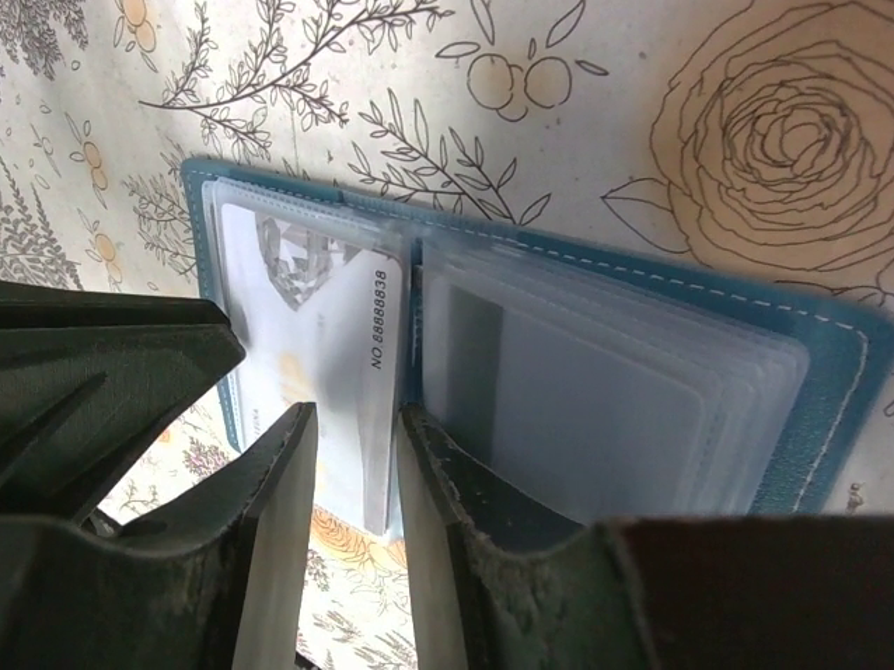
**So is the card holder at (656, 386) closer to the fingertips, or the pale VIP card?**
the pale VIP card

